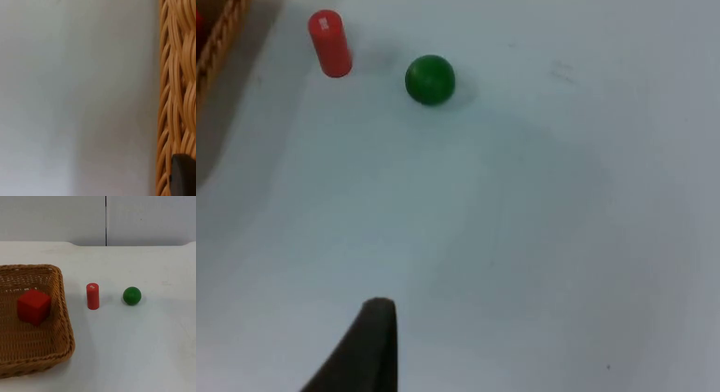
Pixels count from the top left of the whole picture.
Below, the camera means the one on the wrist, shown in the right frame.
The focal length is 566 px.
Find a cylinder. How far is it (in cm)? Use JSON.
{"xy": [329, 43], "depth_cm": 49.2}
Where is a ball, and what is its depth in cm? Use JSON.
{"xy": [431, 78], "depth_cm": 49.1}
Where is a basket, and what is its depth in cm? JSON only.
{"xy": [208, 84], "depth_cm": 46.8}
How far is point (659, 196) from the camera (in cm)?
47.8
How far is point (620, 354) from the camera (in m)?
0.43
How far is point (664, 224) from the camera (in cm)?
46.9
